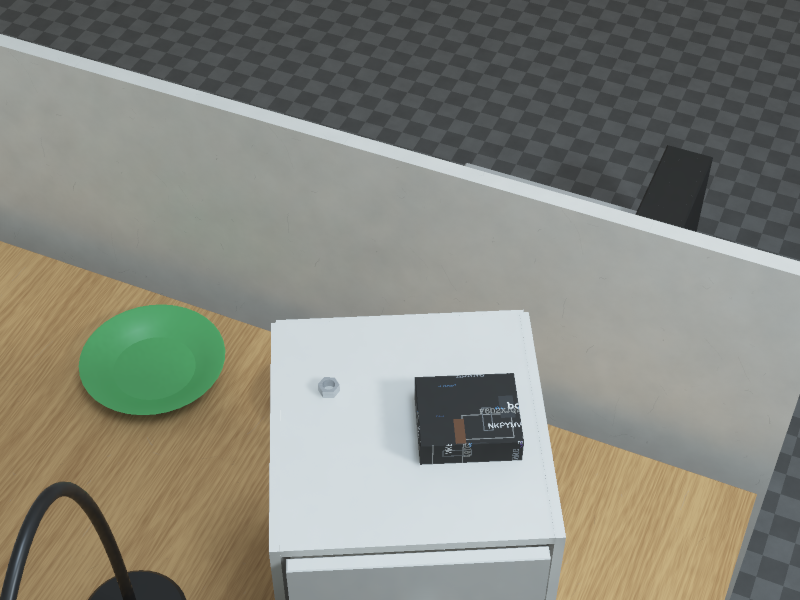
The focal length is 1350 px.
Question: Of the box located at (468, 419) and the plate located at (152, 359), which is a longer way from the camera?
Answer: The plate

Question: Estimate how far from the lens the nut located at (326, 383) is. Report lengths in feet. Roughly is fine.
Answer: About 4 feet

Question: Depth to the spot at (694, 559), please. Report lengths in feet. Roughly is fine.
Answer: About 5 feet

Question: The plate located at (152, 359) to the box located at (468, 419), how far (feet)? Roughly is fine.
Answer: About 2 feet

Question: Distance of the spot at (421, 364) from the lens (feet)? Roughly is fine.
Answer: About 4 feet

Question: Given the spot at (455, 276) and the spot at (346, 481), return the one farther from the camera.
Answer: The spot at (455, 276)

